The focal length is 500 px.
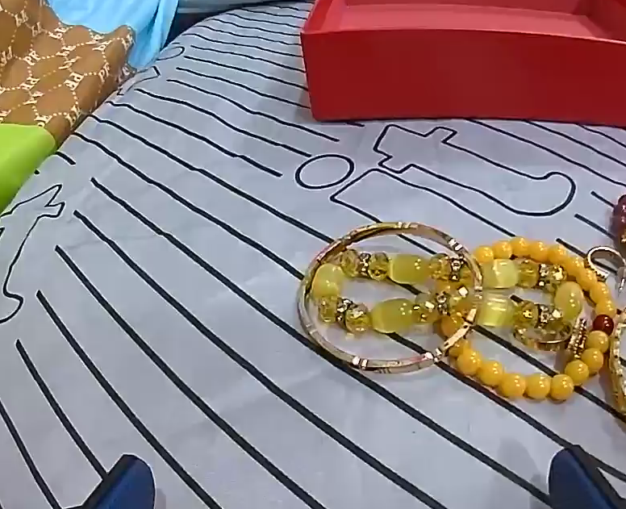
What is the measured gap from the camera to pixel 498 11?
15.09 inches

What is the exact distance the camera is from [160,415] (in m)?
0.140

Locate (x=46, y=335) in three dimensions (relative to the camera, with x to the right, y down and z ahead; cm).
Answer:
(-10.2, 2.8, 16.8)

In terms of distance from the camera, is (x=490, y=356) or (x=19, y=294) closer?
(x=490, y=356)

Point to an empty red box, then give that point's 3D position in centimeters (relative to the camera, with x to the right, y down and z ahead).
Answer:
(517,53), at (9.4, -9.8, 20.8)

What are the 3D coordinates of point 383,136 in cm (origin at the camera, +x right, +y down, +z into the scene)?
(3.4, -5.8, 23.6)

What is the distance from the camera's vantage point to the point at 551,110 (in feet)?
0.742

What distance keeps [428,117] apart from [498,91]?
0.125 ft

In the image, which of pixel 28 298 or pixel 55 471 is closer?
pixel 55 471

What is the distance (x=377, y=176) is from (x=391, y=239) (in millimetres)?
41

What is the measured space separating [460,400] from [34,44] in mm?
412

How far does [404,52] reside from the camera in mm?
218

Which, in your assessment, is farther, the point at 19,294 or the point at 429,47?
the point at 429,47

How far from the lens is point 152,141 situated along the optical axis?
0.263 meters

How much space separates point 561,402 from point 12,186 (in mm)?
306

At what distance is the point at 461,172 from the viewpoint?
0.207 metres

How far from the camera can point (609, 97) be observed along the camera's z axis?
0.699ft

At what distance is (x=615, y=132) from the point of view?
223 mm
